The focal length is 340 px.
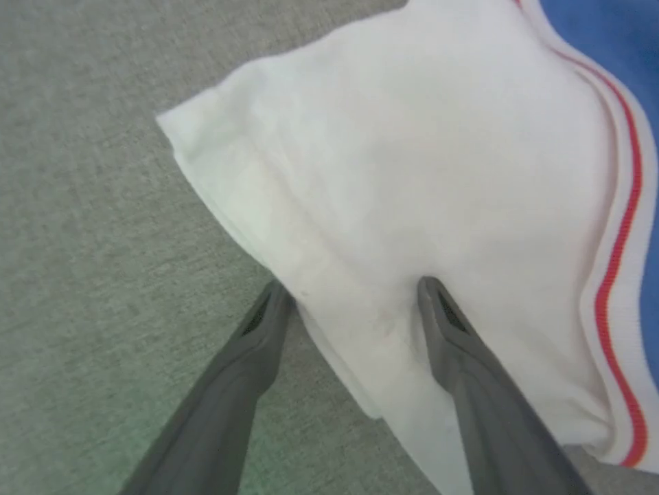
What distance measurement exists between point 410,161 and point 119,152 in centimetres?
8.4

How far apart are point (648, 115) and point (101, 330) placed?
0.179 m

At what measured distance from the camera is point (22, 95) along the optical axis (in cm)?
10.8

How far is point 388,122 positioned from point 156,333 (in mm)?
88

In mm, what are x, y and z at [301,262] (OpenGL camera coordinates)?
(-8, -4, -96)

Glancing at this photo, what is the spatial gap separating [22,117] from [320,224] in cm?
9.5

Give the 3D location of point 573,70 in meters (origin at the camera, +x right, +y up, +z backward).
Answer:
(0.081, 0.059, -0.102)

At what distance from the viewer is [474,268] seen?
0.097 meters

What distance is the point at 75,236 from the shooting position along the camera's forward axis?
0.099 metres

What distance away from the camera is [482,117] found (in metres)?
0.102

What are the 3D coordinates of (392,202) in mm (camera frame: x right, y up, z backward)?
(18, 13, -98)

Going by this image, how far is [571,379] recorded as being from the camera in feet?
0.304

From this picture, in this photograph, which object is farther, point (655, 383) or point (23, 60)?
point (23, 60)

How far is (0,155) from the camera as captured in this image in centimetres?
10.4

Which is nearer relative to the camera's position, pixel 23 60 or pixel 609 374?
pixel 609 374

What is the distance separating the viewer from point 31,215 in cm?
10.1

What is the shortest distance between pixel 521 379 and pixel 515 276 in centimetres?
3.0

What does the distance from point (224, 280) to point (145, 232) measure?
26 millimetres

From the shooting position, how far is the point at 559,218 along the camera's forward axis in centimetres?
9.8

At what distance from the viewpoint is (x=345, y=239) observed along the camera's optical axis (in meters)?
0.097
